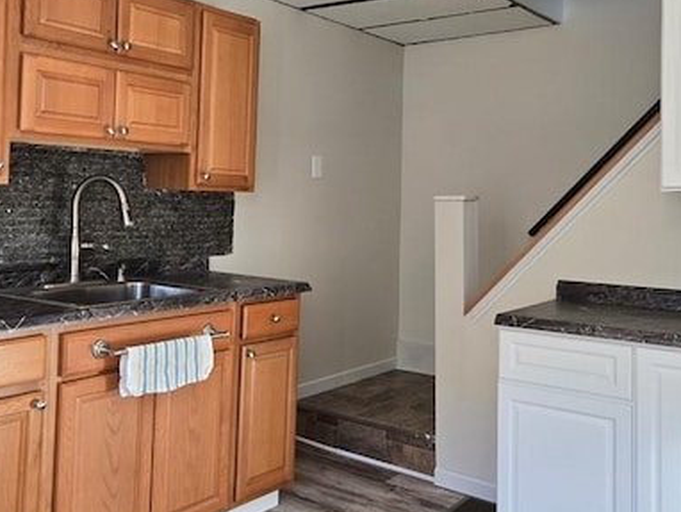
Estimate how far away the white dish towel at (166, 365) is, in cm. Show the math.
Endpoints: (118, 375), (214, 358)
Actual size ≈ 32.0 cm
Size in pixels = √((214 − 118)² + (375 − 358)²) = 97 px
Focal length ≈ 750 px
Distance from the camera = focal length × actual size / size in pixels = 750 × 32.0 / 97 = 247.4 cm
